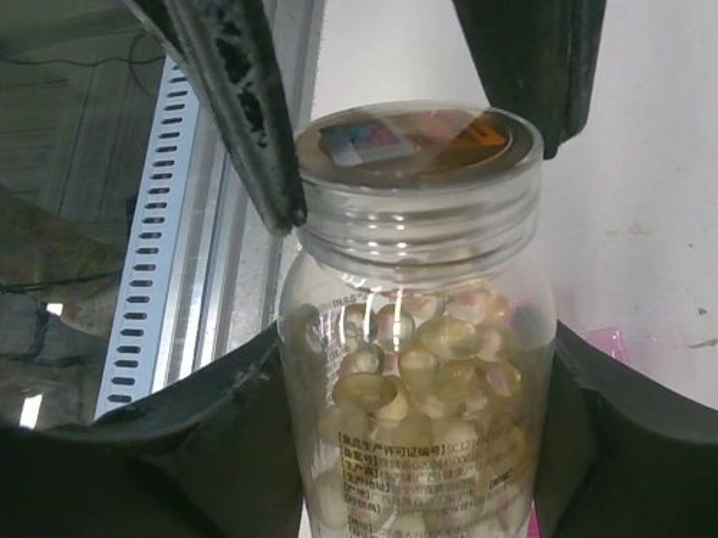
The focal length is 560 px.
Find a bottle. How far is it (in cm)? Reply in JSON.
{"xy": [418, 306], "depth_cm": 8.3}
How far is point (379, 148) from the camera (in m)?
0.084
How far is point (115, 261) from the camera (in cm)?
102.8
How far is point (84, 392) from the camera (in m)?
1.192
